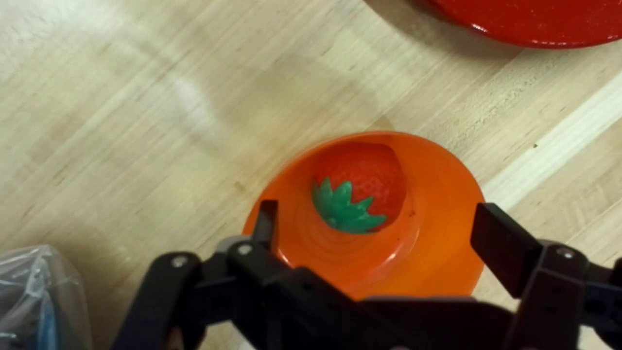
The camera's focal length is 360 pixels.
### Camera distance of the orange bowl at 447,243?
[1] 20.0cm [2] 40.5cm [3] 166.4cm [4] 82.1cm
1

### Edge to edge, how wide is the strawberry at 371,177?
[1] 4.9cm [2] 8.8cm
1

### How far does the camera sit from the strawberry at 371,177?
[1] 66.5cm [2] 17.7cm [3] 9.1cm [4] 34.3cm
2

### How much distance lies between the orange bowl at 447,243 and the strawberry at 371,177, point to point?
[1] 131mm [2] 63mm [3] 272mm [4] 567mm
2

